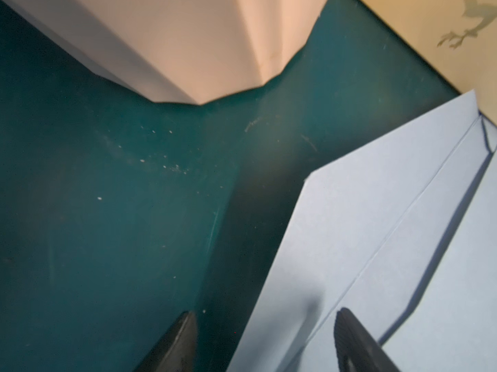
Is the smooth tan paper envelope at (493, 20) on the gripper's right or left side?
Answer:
Right.
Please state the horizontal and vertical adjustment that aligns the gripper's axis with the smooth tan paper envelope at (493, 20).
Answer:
Right 12.3 centimeters, then up 10.5 centimeters.
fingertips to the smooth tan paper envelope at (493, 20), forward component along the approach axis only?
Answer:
8.5 centimeters.
